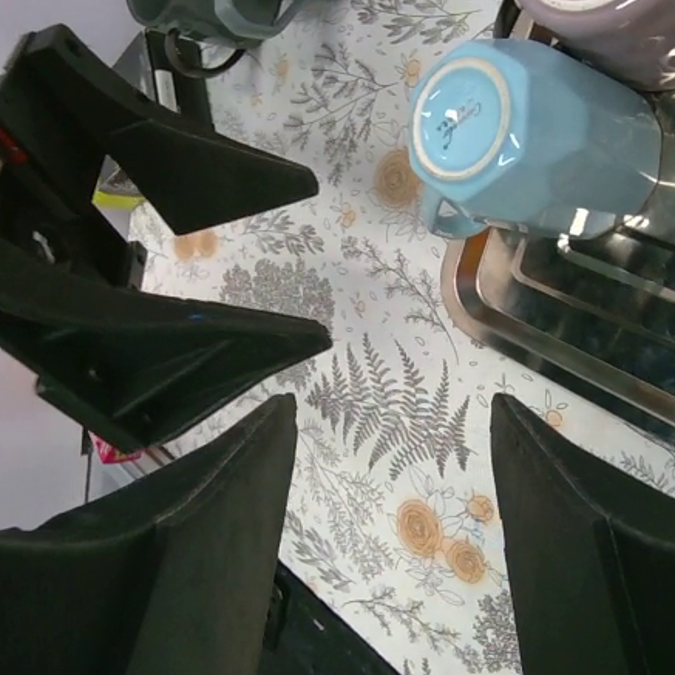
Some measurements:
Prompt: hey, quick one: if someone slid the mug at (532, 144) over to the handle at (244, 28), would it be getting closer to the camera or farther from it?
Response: Farther.

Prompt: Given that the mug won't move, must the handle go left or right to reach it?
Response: Right.

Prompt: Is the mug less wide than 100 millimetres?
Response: Yes.

